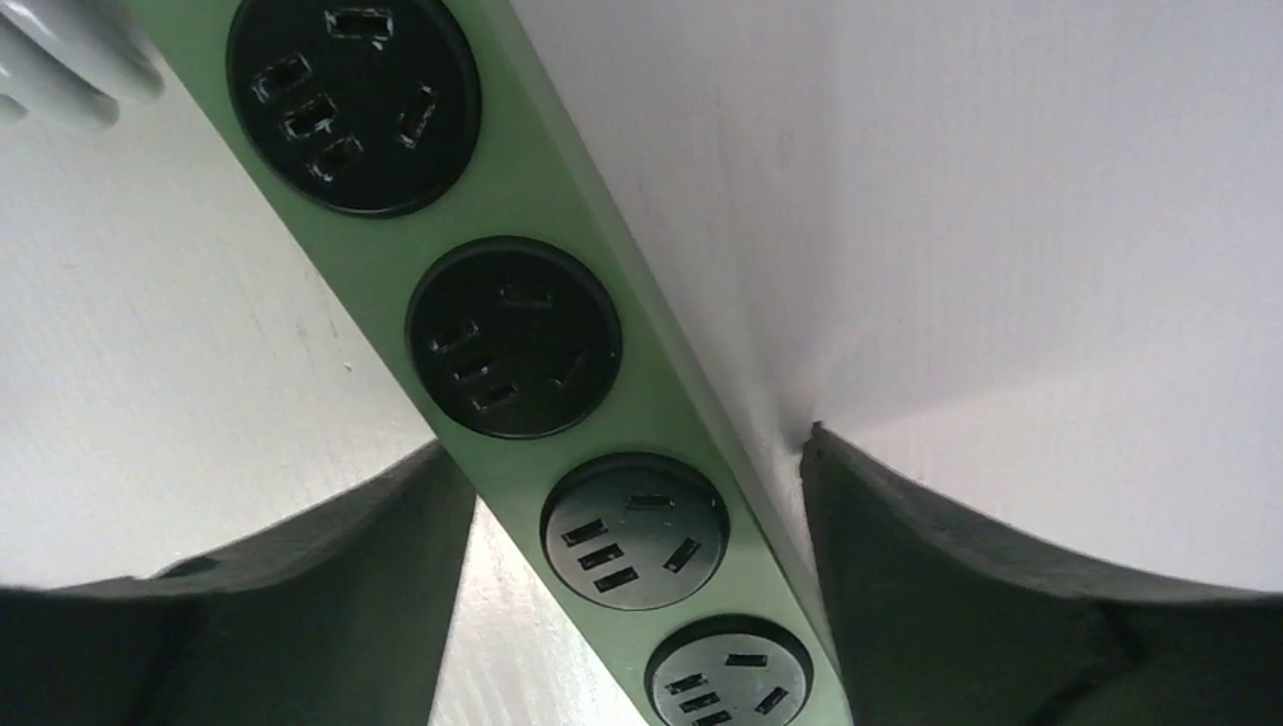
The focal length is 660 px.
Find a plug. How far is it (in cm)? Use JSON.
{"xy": [728, 672], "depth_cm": 13.0}
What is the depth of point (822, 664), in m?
0.134
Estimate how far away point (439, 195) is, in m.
0.097
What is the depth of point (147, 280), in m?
0.136
